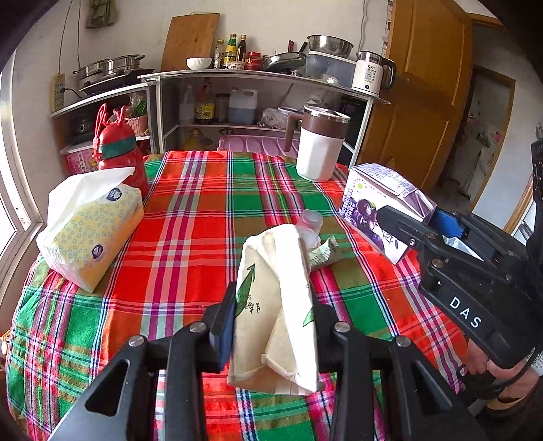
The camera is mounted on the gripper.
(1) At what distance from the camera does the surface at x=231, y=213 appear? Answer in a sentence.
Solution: The camera is separated from the surface at x=231, y=213 by 28.3 centimeters.
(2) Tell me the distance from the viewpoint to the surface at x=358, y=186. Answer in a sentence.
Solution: The z-distance from the camera to the surface at x=358, y=186 is 14.9 centimeters.
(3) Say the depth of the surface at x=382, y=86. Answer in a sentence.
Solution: From where the picture was taken, the surface at x=382, y=86 is about 73.0 centimeters away.
